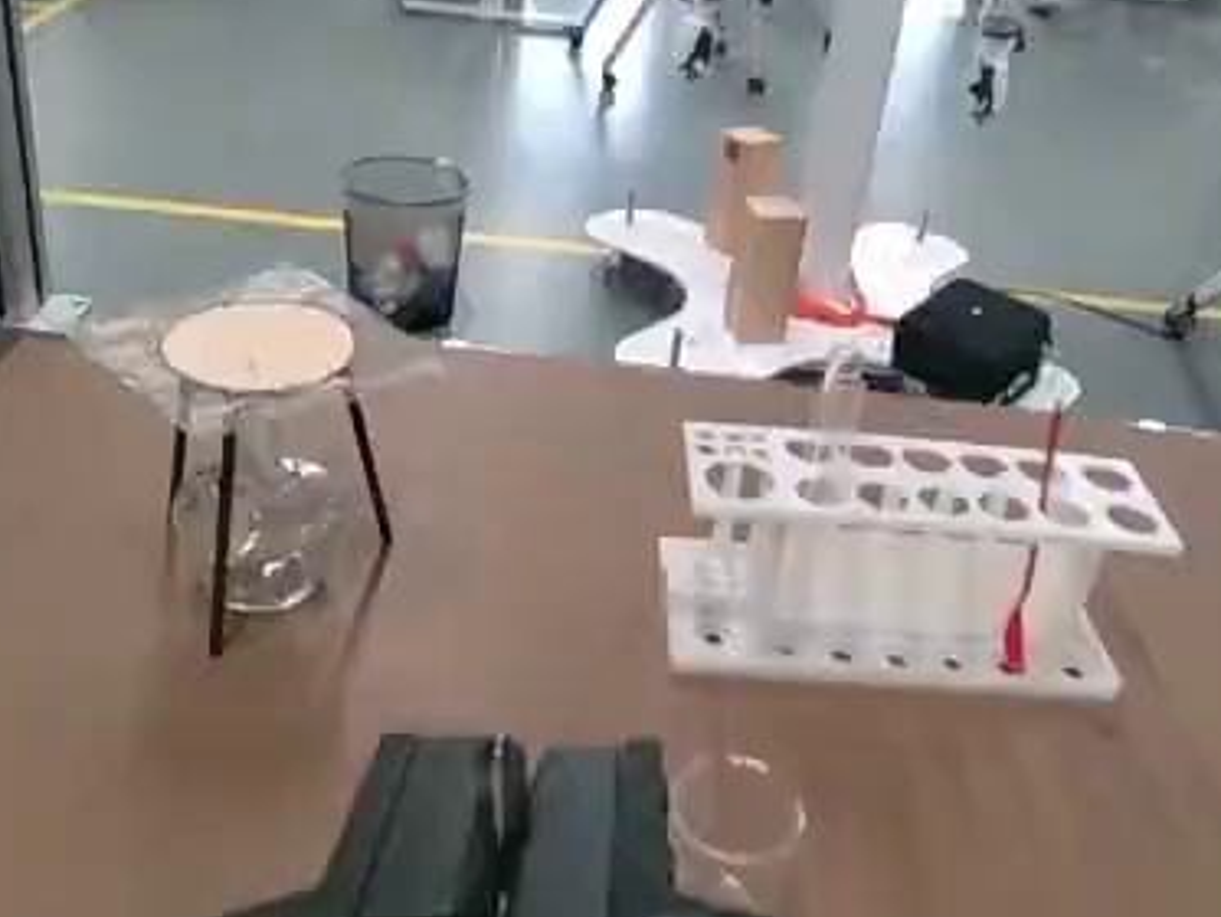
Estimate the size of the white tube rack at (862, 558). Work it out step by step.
Real span: about 21.4 cm
Edges: (662, 545), (1093, 576)
Span in the image = sqrt((1093 - 662)^2 + (576 - 545)^2) = 432 px
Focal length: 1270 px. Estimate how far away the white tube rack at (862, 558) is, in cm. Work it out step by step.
Distance = focal length * real span / span in the image = 1270 * 21.4 / 432 = 62.9 cm
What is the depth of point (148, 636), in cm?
57.9
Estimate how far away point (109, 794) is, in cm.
49.8
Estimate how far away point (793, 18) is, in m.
5.219
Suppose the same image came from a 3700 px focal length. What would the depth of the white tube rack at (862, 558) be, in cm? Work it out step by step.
Distance = focal length * real span / span in the image = 3700 * 21.4 / 432 = 183.3 cm
